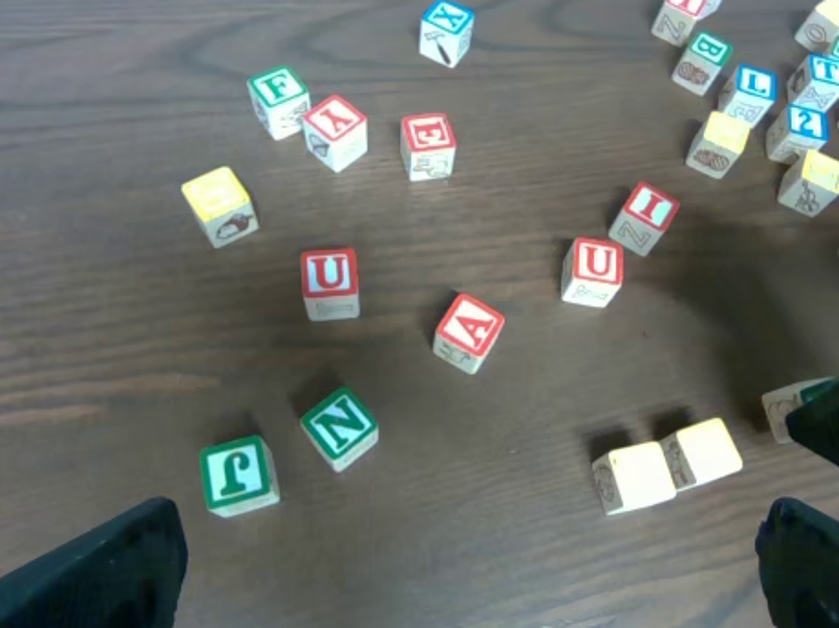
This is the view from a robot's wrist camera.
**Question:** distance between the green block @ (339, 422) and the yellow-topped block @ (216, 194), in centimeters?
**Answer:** Approx. 15.6 centimeters.

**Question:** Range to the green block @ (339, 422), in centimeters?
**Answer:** Approx. 30.1 centimeters.

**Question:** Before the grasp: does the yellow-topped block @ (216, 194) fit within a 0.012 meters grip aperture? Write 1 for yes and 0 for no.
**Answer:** 0

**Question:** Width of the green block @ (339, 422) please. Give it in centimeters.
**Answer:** Approx. 3.0 centimeters.

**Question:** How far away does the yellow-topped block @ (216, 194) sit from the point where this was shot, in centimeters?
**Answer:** Approx. 34.5 centimeters.

